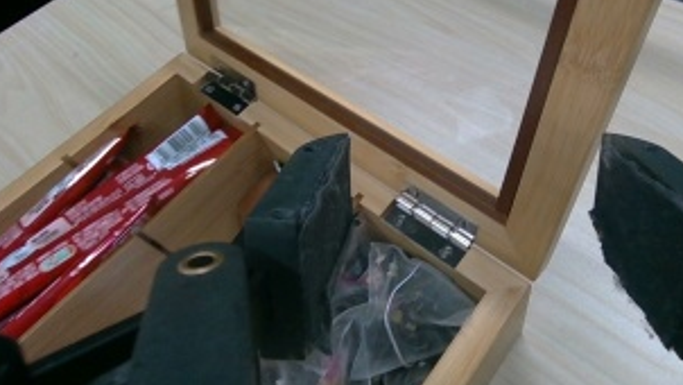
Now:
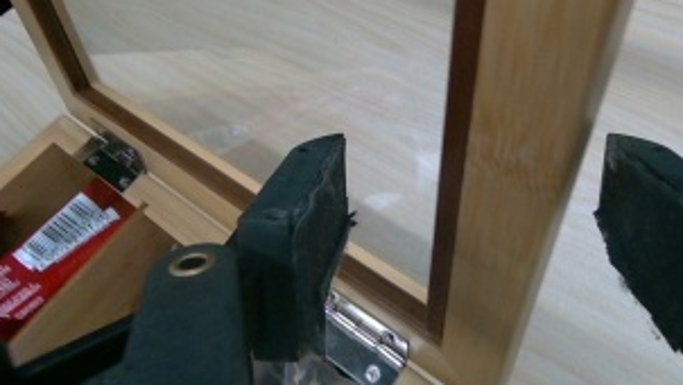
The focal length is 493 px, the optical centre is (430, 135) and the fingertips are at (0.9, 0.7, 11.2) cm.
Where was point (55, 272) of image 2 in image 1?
[181, 172]
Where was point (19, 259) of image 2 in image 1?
[150, 160]
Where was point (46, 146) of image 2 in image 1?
[170, 75]
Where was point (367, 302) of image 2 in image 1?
[448, 195]
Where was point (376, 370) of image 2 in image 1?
[448, 249]
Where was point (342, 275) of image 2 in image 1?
[429, 175]
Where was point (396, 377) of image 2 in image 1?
[464, 254]
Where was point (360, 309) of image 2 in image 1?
[439, 203]
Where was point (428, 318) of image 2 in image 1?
[498, 205]
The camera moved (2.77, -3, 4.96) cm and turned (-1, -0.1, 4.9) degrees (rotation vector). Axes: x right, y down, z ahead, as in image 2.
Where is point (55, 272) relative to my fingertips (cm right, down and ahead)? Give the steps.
Same point in image 1: (181, 172)
Lens distortion: small
Corrected for the turn = (181, 172) rotated by (1, 0.1, -4.9) degrees = (186, 184)
Disparity in x = 186 - 55 = 131 px
Pixels from centre = 186 - 430 = -244 px
Depth = (focal length * move right - pixels from centre * move ahead) / disparity = (493 * 2.77 - (-244) * 4.96) / 131 = (1365.61 - (-1210.24)) / 131 = 2575.85 / 131 = 19.7 cm
Right of the camera: about -15.2 cm
Down from the camera: about 5.6 cm
From the fingertips = (right, down, depth) - fingertips = (-15.2, 5.6, 19.7) - (0.9, 0.7, 11.2) = (-16.1, 4.9, 8.5) cm
Between the fingers? no
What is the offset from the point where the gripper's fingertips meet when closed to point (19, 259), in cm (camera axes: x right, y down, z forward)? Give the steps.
Same point in image 1: (150, 160)
Lens distortion: small
Corrected for the turn = (150, 160) rotated by (1, 0.1, -4.9) degrees = (154, 175)
Disparity in x = 154 - 19 = 135 px
Pixels from centre = 154 - 430 = -276 px
Depth = (focal length * move right - pixels from centre * move ahead) / disparity = (493 * 2.77 - (-276) * 4.96) / 135 = (1365.61 - (-1368.96)) / 135 = 2734.57 / 135 = 20.3 cm
Right of the camera: about -17.1 cm
Down from the camera: about 5.2 cm
From the fingertips = (right, down, depth) - fingertips = (-17.1, 5.2, 20.3) - (0.9, 0.7, 11.2) = (-18.0, 4.5, 9.1) cm
Between the fingers? no
